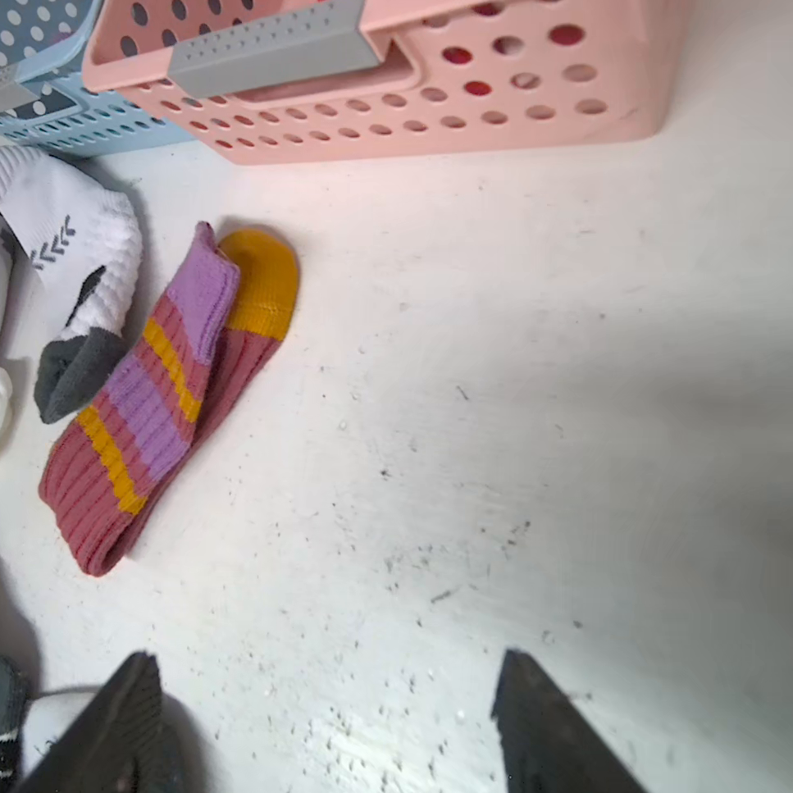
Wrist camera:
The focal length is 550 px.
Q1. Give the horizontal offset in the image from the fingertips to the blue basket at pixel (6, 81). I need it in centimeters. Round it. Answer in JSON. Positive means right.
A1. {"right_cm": -16}

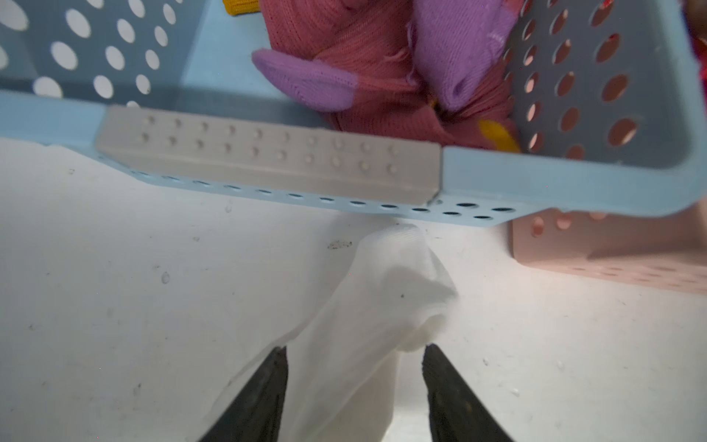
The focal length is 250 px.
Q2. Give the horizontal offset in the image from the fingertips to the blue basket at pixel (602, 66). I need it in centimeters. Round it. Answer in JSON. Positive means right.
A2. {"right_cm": 8}

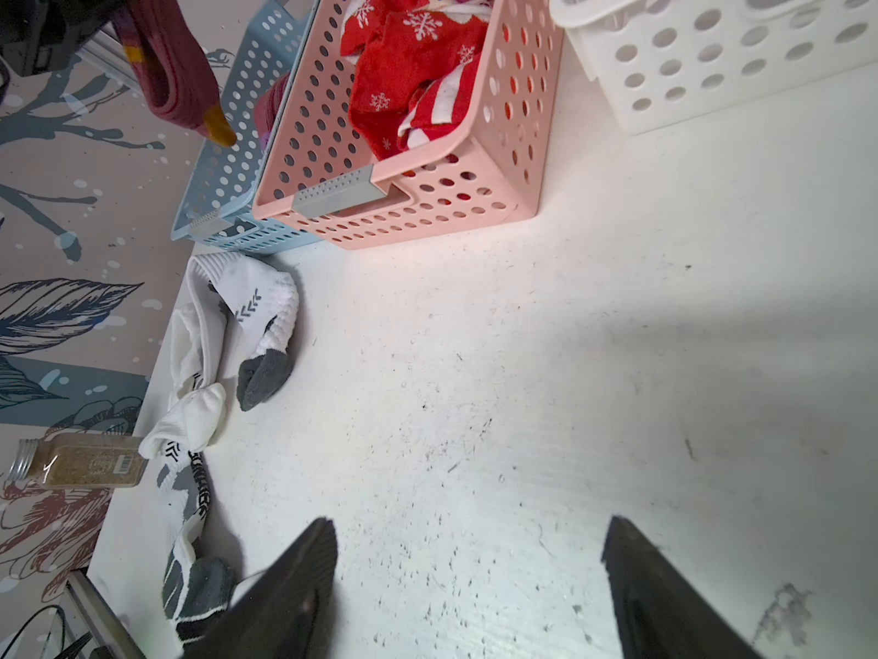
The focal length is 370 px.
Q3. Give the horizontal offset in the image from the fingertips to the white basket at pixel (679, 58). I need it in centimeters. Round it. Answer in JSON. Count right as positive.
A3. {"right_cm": 9}

